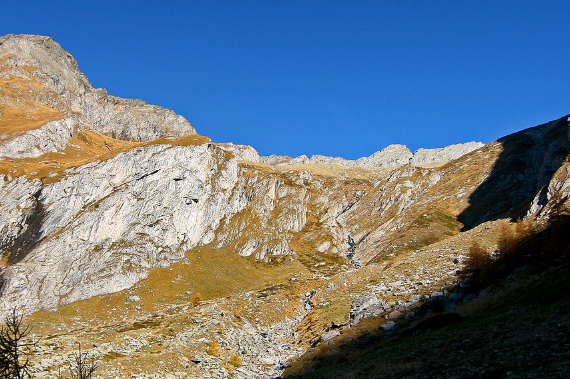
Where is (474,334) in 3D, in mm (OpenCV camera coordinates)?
(11960, 9246, 26664)

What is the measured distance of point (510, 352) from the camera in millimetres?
21127

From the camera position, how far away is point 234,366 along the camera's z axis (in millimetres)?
41760

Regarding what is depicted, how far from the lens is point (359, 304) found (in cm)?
4762

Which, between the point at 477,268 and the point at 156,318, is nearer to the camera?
the point at 477,268

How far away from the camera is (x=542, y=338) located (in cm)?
2154

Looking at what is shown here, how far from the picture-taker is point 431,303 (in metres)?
40.8

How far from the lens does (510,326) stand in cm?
2569

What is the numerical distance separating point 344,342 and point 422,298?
10691 mm

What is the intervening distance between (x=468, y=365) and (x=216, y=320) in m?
40.5

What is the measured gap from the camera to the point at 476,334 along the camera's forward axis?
26336 mm

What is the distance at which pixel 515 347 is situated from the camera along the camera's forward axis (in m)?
21.7

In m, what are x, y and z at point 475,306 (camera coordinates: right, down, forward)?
(15.33, 9.60, 34.10)

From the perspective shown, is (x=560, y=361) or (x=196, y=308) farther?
(x=196, y=308)

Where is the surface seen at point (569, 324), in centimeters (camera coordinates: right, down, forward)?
(1473, 707, 2205)

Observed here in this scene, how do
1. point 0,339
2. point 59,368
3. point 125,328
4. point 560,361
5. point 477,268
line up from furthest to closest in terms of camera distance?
point 125,328 → point 477,268 → point 59,368 → point 0,339 → point 560,361

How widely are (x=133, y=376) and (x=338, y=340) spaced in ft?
63.3

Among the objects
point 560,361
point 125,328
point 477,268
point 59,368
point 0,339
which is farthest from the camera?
point 125,328

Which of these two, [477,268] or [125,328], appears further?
[125,328]

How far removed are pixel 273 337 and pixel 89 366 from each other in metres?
23.9

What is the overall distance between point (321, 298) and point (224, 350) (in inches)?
908

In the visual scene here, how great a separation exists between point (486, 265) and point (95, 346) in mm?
42908

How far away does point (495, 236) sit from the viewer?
64361 mm
